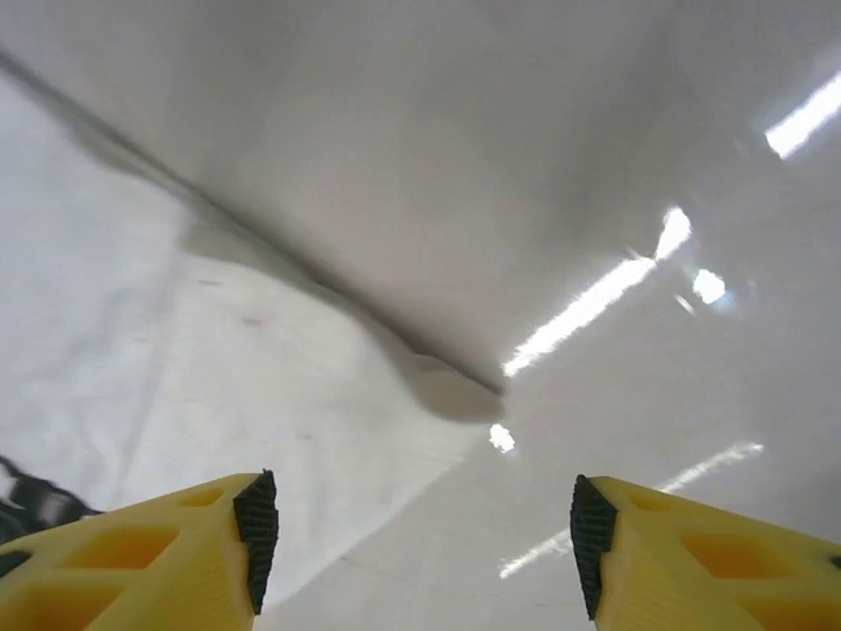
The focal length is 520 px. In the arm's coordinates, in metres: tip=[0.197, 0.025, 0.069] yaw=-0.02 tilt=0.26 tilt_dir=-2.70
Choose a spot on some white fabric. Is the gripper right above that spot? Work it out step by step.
White fabric: pixel (174, 360)
Going straight down, the gripper lands at: (473, 330)
Offset right in the image ≈ -0.099 m
Offset up in the image ≈ -0.029 m
Image right, in the arm's axes = (cos(yaw), sin(yaw)) = (cos(-0.02), sin(-0.02)) = (1.000, -0.020)
Image up, in the arm's axes = (-sin(yaw), cos(yaw)) = (0.020, 1.000)
Move = offset right · image right + offset up · image up = -0.099 · (1.000, -0.020) + (-0.029) · (0.020, 1.000) = (-0.100, -0.027) m
Target = tip + move = (0.197, 0.025) + (-0.100, -0.027) = (0.097, -0.002) m
Distance to move = √((-0.100)² + (-0.027)²) = 0.104 m
Lined up (within 0.02 m)? 0.104 ≥ 0.02, so no
